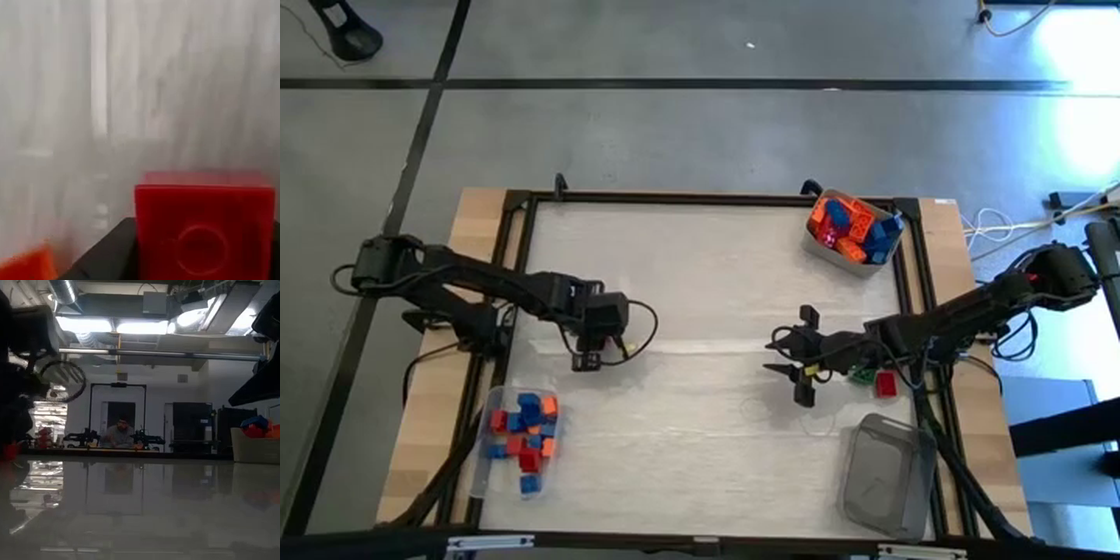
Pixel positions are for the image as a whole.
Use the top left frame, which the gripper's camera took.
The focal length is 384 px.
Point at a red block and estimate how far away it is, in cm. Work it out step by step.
Location: (203, 241)
Edge pixels: (139, 243), (271, 245)
Size in the image = √((271 − 139)² + (245 − 243)²) = 132 px
True size ≈ 3.0 cm
Depth = focal length × true size / size in the image = 384 × 3.0 / 132 = 8.7 cm
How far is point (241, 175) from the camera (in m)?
0.102
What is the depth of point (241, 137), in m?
0.108
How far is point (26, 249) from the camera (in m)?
0.123
